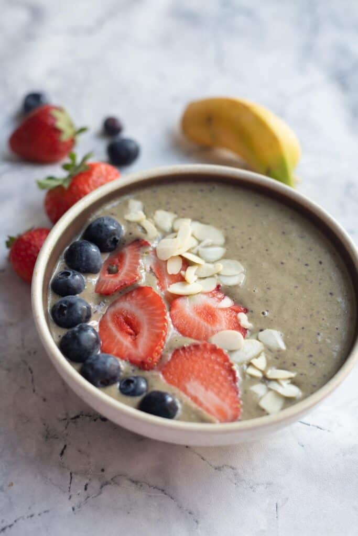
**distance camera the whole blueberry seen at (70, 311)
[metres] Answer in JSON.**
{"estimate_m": 0.385}

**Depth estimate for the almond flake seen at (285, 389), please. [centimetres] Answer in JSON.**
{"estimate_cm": 37.1}

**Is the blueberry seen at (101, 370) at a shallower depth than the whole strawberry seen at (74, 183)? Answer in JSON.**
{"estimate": true}

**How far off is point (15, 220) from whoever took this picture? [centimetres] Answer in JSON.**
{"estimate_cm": 48.4}

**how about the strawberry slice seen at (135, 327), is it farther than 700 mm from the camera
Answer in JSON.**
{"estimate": false}

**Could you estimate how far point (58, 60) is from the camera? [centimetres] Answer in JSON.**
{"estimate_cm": 57.4}

